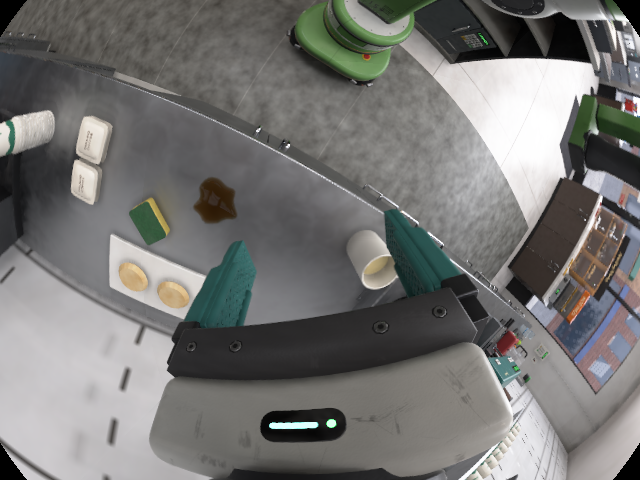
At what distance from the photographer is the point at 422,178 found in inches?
63.38

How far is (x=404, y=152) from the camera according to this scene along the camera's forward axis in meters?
1.48

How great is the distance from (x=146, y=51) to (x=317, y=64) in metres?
1.12

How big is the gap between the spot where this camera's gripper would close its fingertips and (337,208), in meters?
0.38

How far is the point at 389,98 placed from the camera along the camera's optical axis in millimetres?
1264

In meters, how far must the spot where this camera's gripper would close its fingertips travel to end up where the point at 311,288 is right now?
0.49

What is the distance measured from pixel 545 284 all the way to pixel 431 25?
315.5 cm

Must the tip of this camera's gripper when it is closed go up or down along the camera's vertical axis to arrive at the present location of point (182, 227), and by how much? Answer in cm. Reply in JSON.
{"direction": "up", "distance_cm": 3.1}

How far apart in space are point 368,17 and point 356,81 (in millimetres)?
447

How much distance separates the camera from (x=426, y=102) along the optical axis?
4.290 ft

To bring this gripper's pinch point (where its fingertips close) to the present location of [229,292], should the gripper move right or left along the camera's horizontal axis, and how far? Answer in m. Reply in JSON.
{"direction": "left", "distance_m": 0.046}

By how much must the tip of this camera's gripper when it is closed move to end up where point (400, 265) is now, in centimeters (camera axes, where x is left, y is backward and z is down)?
(-4.8, 3.0, 1.2)

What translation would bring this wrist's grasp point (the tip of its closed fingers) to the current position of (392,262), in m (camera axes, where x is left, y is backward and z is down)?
(-0.175, -0.368, 0.051)

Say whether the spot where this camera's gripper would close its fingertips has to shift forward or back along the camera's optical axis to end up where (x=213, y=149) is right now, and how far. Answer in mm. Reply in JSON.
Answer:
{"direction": "forward", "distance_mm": 246}

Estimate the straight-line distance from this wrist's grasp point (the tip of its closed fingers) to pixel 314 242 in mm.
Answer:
403

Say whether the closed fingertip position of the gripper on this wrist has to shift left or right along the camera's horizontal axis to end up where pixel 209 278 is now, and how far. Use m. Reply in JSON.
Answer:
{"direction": "left", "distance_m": 0.058}

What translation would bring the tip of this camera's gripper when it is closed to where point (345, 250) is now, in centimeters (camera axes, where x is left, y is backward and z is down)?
(-6.9, -43.3, 2.5)

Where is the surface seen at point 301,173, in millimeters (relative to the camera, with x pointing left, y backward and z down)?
(39, -465, -140)

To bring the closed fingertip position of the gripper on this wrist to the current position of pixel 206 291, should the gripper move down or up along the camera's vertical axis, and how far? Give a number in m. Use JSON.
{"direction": "down", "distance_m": 0.024}

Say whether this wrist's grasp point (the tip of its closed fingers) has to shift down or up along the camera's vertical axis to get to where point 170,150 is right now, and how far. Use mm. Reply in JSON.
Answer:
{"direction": "up", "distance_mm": 187}
